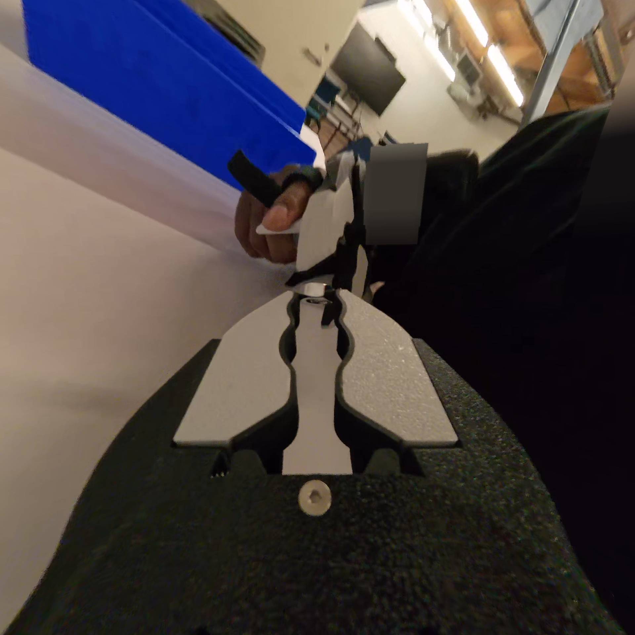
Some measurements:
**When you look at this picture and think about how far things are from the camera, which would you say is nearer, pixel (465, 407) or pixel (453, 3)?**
pixel (465, 407)

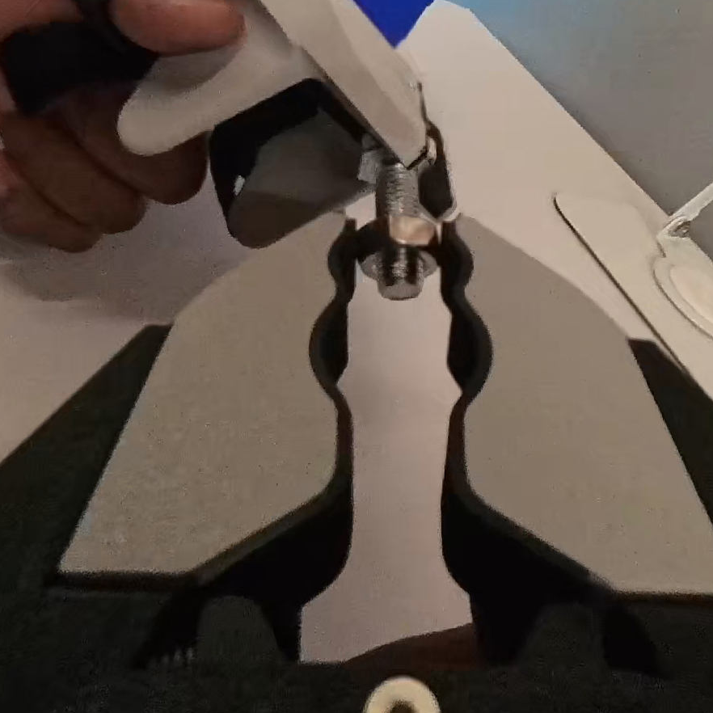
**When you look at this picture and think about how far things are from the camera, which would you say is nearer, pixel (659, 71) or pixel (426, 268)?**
pixel (426, 268)

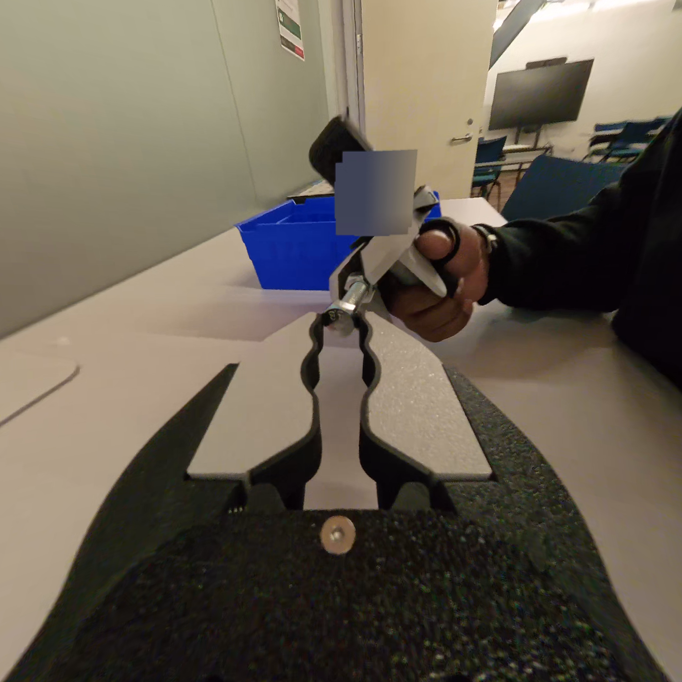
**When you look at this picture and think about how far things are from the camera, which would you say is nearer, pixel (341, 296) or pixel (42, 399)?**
pixel (341, 296)

